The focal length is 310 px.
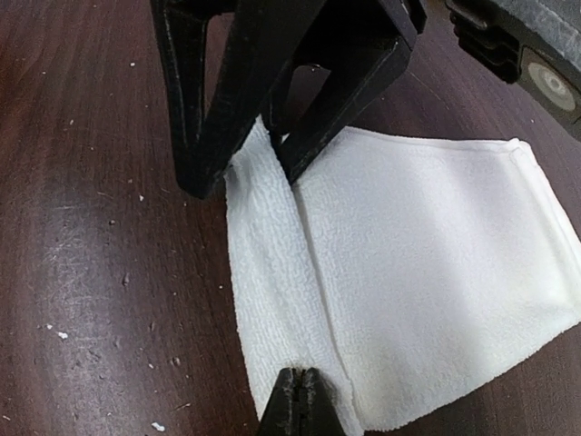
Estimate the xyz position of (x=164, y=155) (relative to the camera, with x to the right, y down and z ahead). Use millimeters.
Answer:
(-58, -27, 128)

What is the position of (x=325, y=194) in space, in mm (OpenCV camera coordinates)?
(12, -9, 124)

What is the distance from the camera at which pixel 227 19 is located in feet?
0.574

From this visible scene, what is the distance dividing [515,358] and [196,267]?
0.516 ft

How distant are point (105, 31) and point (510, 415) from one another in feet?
1.102

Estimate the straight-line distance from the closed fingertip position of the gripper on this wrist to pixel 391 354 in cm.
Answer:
3.7

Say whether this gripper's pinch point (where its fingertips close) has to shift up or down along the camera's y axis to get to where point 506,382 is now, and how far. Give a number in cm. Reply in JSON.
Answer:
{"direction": "down", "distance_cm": 3.4}

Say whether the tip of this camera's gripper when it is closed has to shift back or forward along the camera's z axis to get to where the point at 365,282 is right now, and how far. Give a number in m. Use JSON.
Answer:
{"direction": "forward", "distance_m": 0.022}

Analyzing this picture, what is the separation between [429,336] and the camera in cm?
11.1

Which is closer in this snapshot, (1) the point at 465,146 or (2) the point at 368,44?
(2) the point at 368,44

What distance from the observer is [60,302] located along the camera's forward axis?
9.4 centimetres

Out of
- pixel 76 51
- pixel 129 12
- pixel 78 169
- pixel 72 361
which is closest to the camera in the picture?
pixel 72 361

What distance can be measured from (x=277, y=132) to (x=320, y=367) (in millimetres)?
92

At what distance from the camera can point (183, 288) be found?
0.109 metres

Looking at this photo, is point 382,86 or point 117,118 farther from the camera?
point 117,118

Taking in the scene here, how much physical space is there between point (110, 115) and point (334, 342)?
0.144m

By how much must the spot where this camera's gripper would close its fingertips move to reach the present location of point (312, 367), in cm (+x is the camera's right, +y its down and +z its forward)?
(0.4, -0.5, 0.0)

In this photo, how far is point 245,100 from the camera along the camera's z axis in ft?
0.238

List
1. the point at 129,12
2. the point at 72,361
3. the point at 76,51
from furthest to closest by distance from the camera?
1. the point at 129,12
2. the point at 76,51
3. the point at 72,361

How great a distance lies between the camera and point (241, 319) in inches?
4.22

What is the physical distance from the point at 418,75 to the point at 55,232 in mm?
237

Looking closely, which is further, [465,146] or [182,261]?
[465,146]

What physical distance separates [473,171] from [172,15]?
0.164 metres

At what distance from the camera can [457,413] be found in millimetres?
110

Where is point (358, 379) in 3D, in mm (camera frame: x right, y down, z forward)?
(22, 58, 97)

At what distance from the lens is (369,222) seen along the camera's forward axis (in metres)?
0.124

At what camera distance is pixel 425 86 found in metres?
0.190
